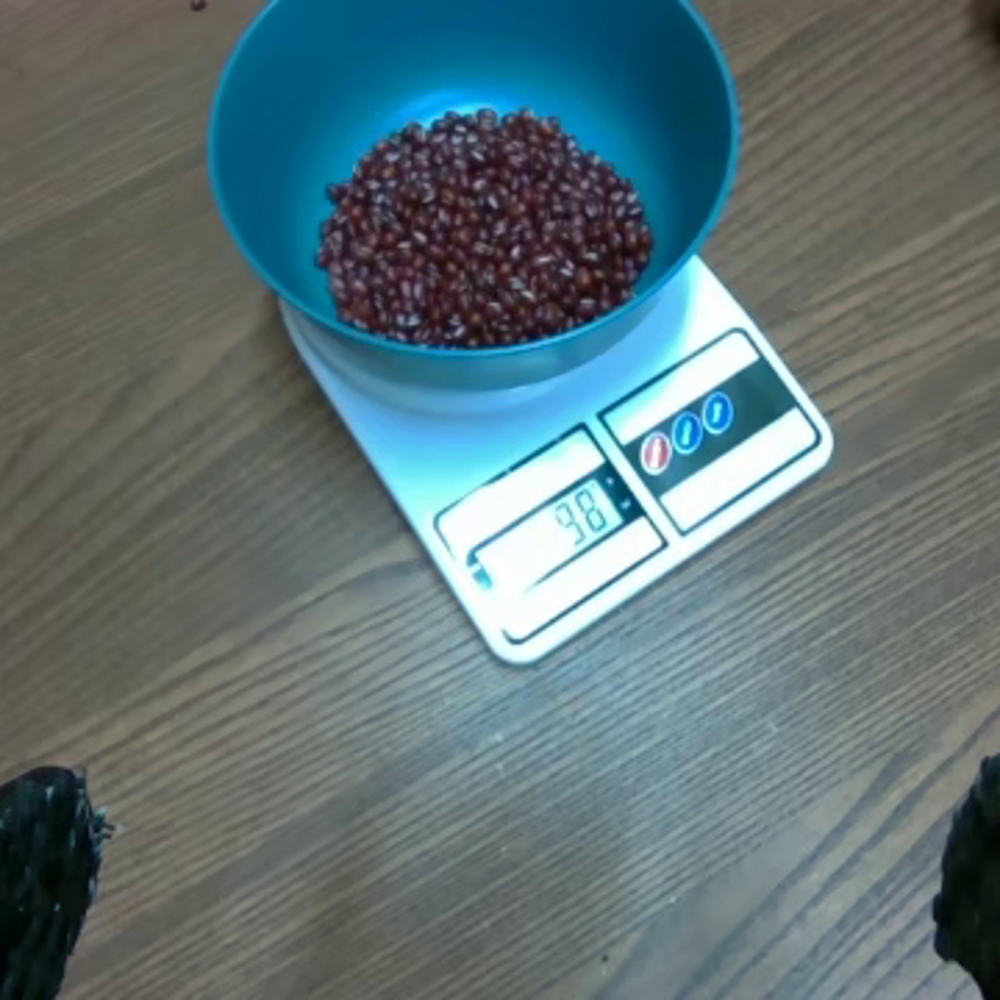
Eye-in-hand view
Determine whether the gripper is lined up with the white scale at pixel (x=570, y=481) to a tolerance of 2.8 centimeters.
no
Determine whether the gripper is lined up with the blue bowl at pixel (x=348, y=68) to a tolerance of 5 centimeters.
no
Find the depth of the white scale. [centimeters] Tell me briefly.
About 33.3 centimeters from the camera.
Going 20 centimeters along the direction the fingers point: short of the blue bowl still?
yes
